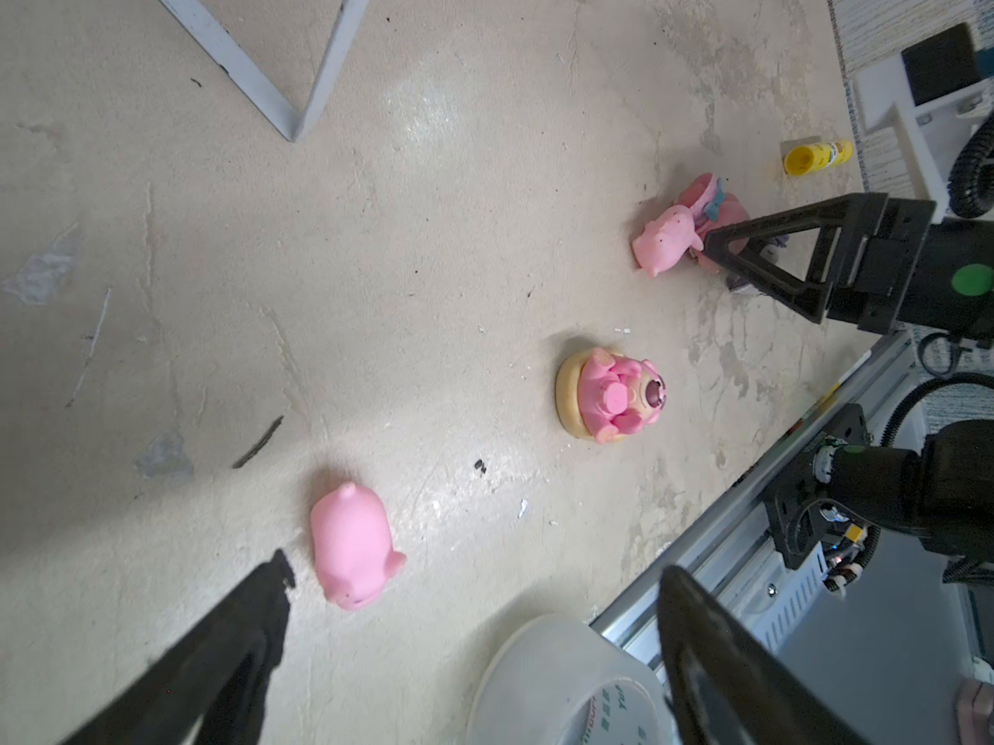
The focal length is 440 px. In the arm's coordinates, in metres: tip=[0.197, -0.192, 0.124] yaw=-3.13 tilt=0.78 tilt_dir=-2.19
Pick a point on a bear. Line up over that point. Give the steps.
Bear: pixel (610, 396)
Where the gripper would land: (352, 509)
Gap right in the picture ≈ 0.134 m
Gap up in the picture ≈ 0.041 m
Picture right, in the arm's axes = (cos(yaw), sin(yaw)) = (cos(-3.13), sin(-3.13)) = (-1.000, -0.012)
Picture up, in the arm's axes = (-sin(yaw), cos(yaw)) = (0.012, -1.000)
Move = gap right · picture right + gap up · picture up = 0.134 · (-1.000, -0.012) + 0.041 · (0.012, -1.000) = (-0.134, -0.043) m
Target = tip + move = (0.197, -0.192) + (-0.134, -0.043) = (0.063, -0.235) m
Distance to move = √((-0.134)² + (-0.043)²) = 0.141 m
Lined up to begin with (within 0.02 m)? 0.141 ≥ 0.02, so no
